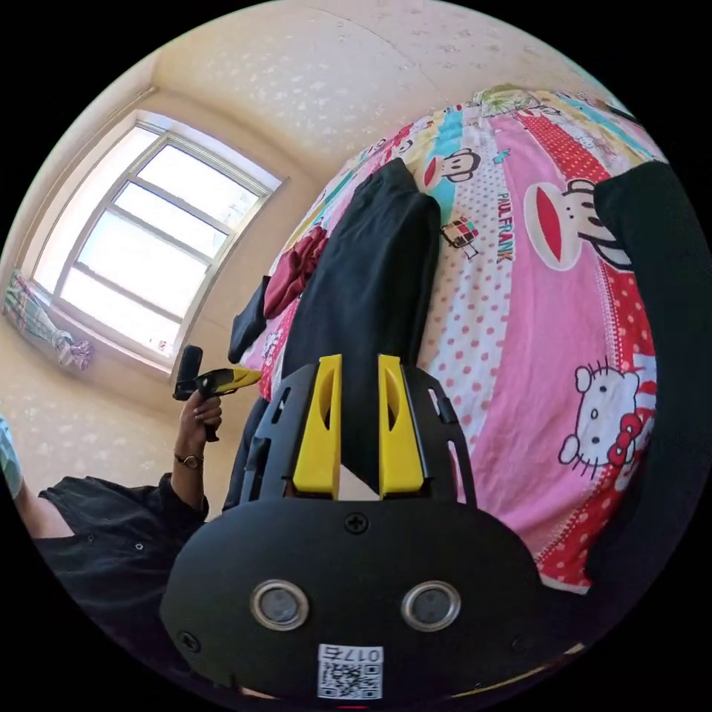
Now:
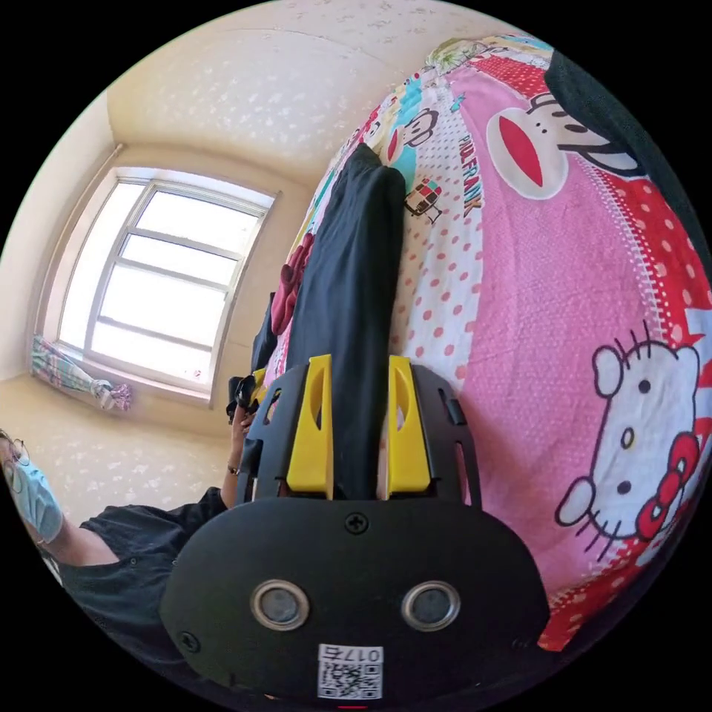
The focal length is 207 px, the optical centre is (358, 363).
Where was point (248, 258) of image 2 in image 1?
[241, 235]
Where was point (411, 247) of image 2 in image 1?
[447, 272]
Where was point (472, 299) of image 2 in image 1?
[501, 325]
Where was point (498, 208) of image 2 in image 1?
[526, 265]
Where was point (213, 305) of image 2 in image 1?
[192, 276]
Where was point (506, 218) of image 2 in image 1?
[531, 275]
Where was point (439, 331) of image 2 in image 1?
[474, 343]
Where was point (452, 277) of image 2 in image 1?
[484, 306]
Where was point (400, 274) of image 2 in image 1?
[434, 291]
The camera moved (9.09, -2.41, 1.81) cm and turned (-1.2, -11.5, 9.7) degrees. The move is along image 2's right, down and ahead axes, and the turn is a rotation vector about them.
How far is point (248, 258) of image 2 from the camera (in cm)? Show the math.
Match in image 1: (241, 235)
Lens distortion: too large to triangulate
Depth by eye ≈ 145.2 cm
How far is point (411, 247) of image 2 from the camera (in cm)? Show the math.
Match in image 1: (447, 272)
Lens distortion: too large to triangulate
Depth by eye ≈ 21.5 cm
